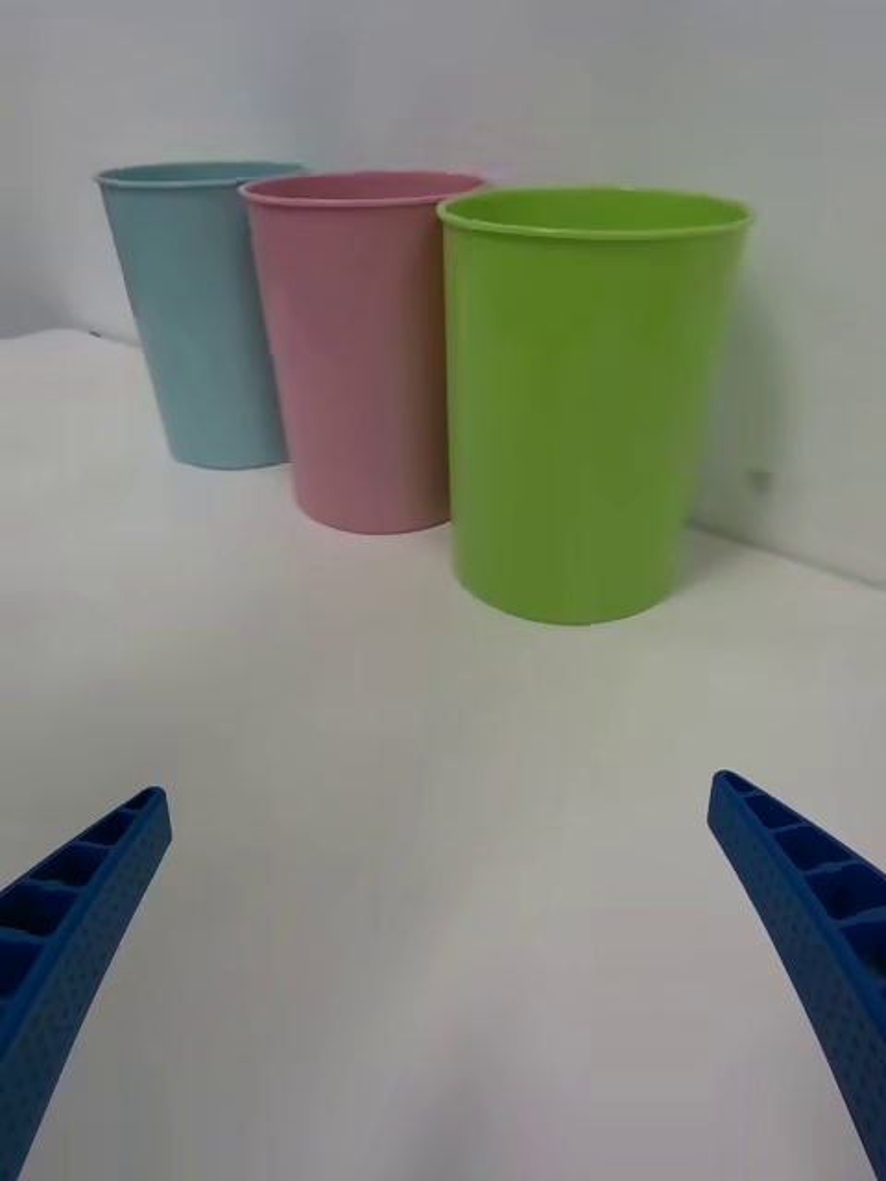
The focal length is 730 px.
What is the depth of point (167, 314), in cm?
55.2
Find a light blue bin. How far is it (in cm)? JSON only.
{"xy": [200, 303], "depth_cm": 54.2}
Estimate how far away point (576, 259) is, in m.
0.322
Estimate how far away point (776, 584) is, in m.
0.478
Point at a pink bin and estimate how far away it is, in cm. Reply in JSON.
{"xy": [360, 342], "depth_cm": 45.2}
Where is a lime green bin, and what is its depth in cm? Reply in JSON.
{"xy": [586, 399], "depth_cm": 36.3}
